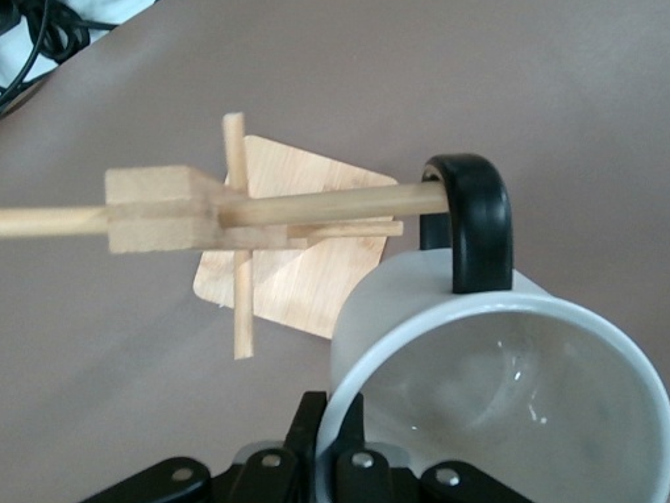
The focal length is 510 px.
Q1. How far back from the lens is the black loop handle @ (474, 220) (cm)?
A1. 12.7cm.

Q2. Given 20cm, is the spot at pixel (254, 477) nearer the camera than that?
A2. Yes.

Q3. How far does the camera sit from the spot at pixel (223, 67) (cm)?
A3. 49.9cm.

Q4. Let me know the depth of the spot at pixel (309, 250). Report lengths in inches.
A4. 19.1in.

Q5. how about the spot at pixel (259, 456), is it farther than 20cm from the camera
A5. No.

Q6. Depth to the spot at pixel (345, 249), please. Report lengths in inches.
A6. 19.0in.

